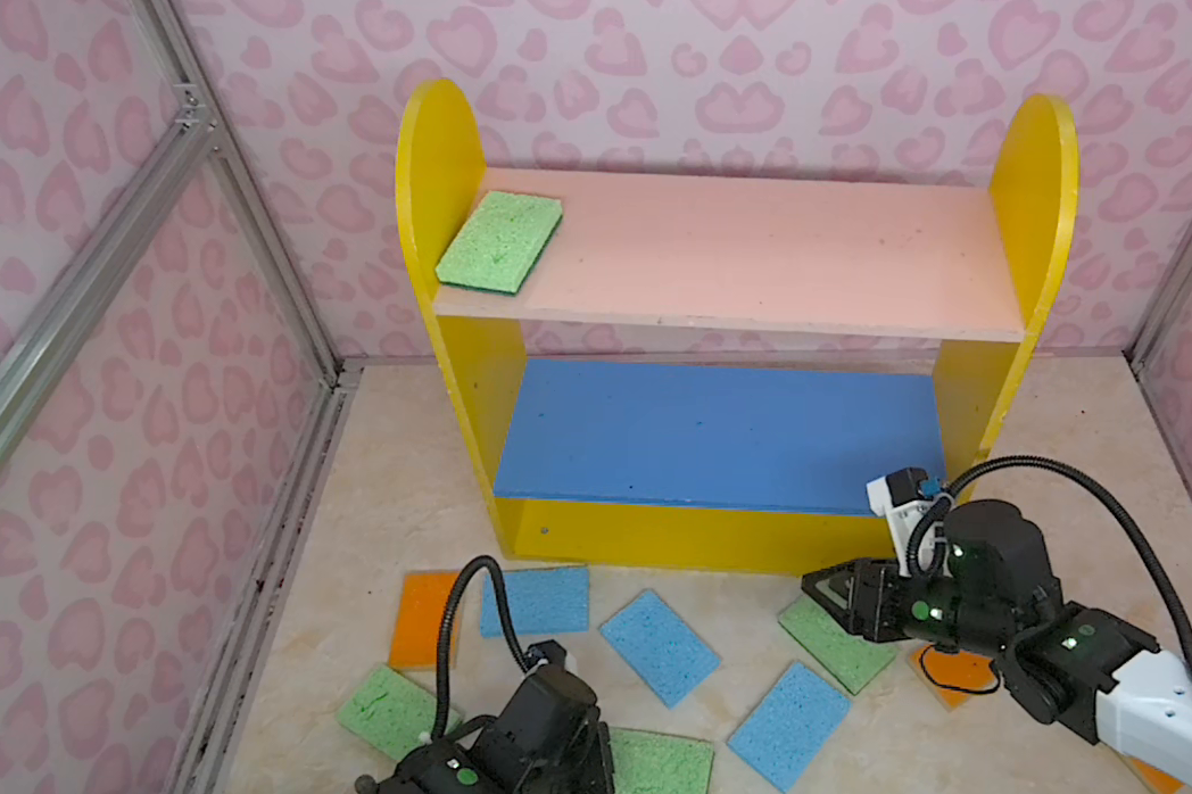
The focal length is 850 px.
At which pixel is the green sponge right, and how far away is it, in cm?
(851, 661), 91.6 cm
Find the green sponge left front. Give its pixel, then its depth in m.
(502, 242), 0.727 m
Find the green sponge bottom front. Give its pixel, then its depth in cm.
(654, 771), 84.4 cm
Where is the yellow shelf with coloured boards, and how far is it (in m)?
(601, 208), 1.034 m
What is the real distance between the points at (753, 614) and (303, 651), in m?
0.508
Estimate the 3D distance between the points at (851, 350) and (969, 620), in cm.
65.7
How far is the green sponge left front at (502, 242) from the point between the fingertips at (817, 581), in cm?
41.9
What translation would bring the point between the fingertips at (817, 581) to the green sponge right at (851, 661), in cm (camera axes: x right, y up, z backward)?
5.4, -10.6, -11.5
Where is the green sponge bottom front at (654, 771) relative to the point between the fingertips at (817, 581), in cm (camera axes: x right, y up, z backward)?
-15.5, -19.6, -4.2
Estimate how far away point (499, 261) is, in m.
0.709
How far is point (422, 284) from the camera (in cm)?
69.1
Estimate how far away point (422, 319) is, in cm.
72.3
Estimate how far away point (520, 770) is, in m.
0.650
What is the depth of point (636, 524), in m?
1.044
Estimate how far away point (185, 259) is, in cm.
95.1
